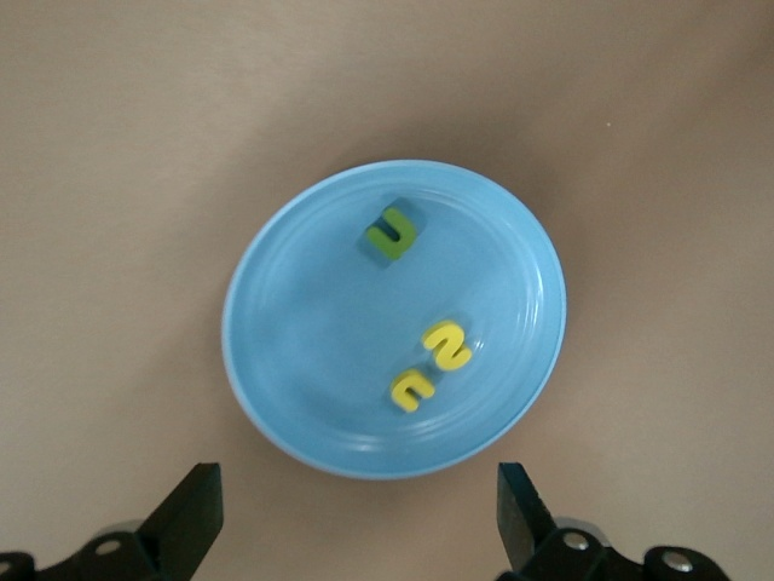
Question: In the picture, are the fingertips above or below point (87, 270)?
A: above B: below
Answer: B

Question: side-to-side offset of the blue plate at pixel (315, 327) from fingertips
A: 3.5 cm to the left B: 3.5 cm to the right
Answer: A

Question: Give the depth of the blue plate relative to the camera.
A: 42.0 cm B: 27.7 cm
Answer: B

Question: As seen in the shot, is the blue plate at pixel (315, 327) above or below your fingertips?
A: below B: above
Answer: B

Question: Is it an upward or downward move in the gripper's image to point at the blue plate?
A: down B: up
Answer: B

